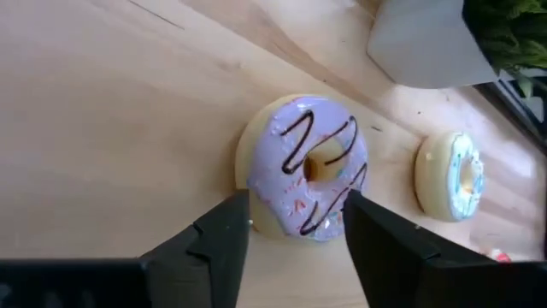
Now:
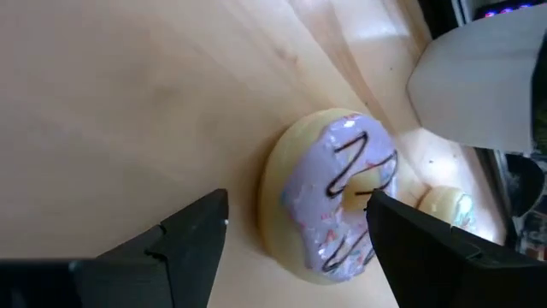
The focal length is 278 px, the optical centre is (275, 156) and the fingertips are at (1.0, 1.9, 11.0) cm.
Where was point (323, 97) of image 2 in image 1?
[277, 88]
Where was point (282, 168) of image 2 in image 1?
[243, 160]
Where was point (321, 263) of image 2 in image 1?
[298, 229]
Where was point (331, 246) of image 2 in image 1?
[303, 213]
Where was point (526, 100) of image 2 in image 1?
[468, 35]
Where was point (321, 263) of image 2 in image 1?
[298, 228]
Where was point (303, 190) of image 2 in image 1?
[261, 173]
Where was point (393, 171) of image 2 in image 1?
[354, 135]
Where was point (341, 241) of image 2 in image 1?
[314, 207]
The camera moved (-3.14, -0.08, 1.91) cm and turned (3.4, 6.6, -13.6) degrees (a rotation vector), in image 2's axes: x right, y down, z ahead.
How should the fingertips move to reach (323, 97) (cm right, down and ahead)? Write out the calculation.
In image 1: (277, 88)
Lens distortion: small
Without the rotation = (277, 88) rotated by (-3.4, -6.6, 13.6) degrees = (259, 104)
Shift in x = 259 - 323 = -64 px
Pixels from centre = 259 - 275 = -16 px
Depth = (focal length * move right - pixels from centre * move ahead) / shift = (278 * (-3.14) - (-16) * 1.91) / (-64) = (-872.92 - (-30.56)) / (-64) = -842.36 / (-64) = 13.2 cm
Right of the camera = (x - centre x) * depth / focal length = (323 - 275) * 13.2 / 278 = 2.3 cm
Down from the camera = (y - centre y) * depth / focal length = (97 - 156) * 13.2 / 278 = -2.8 cm
Offset = (right, down, depth) - fingertips = (2.3, -2.8, 13.2) - (1.0, 1.9, 11.0) = (1.3, -4.7, 2.2) cm
Between the fingers? no
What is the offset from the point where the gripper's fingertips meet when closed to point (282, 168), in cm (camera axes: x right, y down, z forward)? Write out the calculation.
In image 1: (243, 160)
Lens distortion: small
Without the rotation = (243, 160) rotated by (-3.4, -6.6, 13.6) degrees = (208, 165)
Shift in x = 208 - 282 = -74 px
Pixels from centre = 208 - 275 = -67 px
Depth = (focal length * move right - pixels from centre * move ahead) / shift = (278 * (-3.14) - (-67) * 1.91) / (-74) = (-872.92 - (-127.97)) / (-74) = -744.95 / (-74) = 10.1 cm
Right of the camera = (x - centre x) * depth / focal length = (282 - 275) * 10.1 / 278 = 0.3 cm
Down from the camera = (y - centre y) * depth / focal length = (168 - 156) * 10.1 / 278 = 0.4 cm
Offset = (right, down, depth) - fingertips = (0.3, 0.4, 10.1) - (1.0, 1.9, 11.0) = (-0.7, -1.5, -0.9) cm
Between the fingers? maybe
